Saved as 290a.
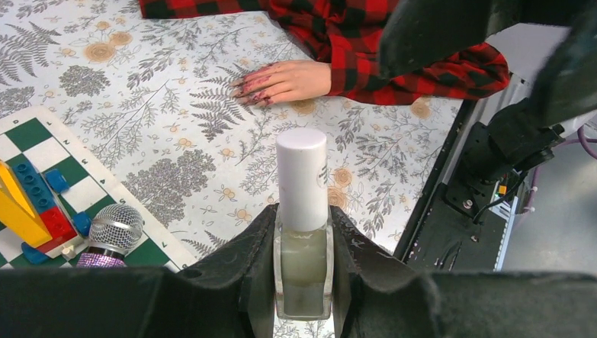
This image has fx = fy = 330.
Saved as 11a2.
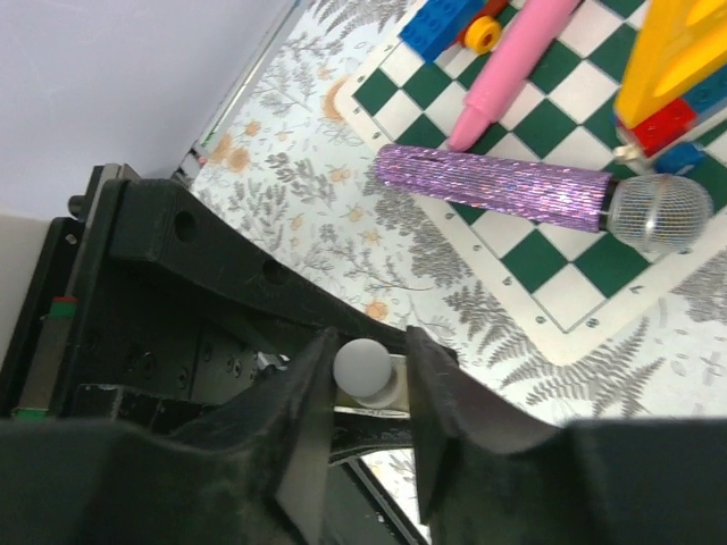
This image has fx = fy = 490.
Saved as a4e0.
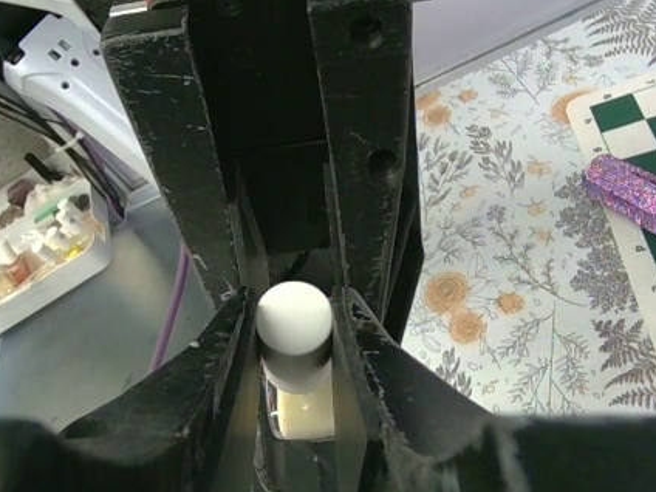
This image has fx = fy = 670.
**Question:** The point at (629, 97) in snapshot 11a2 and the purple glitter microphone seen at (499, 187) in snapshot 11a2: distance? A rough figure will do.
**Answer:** 10 cm.

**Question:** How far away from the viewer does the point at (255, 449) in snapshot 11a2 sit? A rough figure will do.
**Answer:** 6 cm.

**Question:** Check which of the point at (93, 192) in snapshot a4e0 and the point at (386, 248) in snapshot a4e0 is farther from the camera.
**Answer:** The point at (93, 192) in snapshot a4e0.

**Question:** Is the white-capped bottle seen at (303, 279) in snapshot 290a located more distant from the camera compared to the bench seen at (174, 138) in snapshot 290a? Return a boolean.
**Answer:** False

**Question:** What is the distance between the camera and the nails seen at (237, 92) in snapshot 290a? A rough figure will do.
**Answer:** 52 cm.

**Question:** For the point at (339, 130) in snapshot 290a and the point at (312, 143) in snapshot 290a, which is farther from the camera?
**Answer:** The point at (339, 130) in snapshot 290a.

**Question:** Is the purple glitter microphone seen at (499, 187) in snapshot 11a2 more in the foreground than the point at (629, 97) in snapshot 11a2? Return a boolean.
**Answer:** False

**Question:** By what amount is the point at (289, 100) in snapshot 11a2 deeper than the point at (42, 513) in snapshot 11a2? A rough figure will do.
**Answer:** 49 cm.

